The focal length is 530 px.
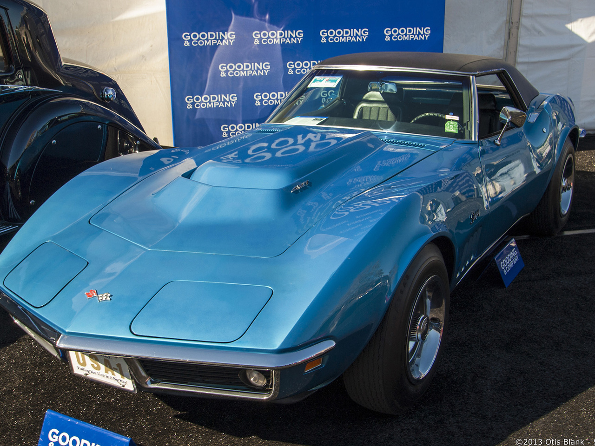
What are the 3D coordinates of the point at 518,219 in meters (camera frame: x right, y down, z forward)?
(1.41, -0.03, 3.36)

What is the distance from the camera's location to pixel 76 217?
2305 mm

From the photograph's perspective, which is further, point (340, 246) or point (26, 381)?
point (26, 381)

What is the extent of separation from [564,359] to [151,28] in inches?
247

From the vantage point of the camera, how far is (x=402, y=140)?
2.89m

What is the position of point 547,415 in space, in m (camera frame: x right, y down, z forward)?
(0.99, 0.76, 2.10)

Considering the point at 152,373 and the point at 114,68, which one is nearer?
the point at 152,373

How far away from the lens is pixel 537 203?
3.66 m

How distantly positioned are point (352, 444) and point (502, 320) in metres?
1.31

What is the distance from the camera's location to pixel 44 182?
3.24m

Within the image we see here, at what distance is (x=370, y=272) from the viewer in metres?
1.78

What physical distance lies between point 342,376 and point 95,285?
97 centimetres

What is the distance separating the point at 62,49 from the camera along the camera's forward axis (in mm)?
7049

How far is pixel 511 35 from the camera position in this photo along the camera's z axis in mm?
7164

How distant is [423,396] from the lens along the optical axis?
225cm

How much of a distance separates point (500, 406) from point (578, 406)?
0.31 meters

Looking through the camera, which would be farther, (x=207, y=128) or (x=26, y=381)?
(x=207, y=128)

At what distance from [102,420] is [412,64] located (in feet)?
8.31

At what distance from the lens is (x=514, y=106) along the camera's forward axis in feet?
12.2

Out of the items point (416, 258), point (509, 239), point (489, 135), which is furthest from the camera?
point (509, 239)

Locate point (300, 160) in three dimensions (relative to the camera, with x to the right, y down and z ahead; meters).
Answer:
(0.01, -0.29, 2.43)

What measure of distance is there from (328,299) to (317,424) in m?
0.69

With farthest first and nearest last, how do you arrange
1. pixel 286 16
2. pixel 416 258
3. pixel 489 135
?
pixel 286 16 → pixel 489 135 → pixel 416 258
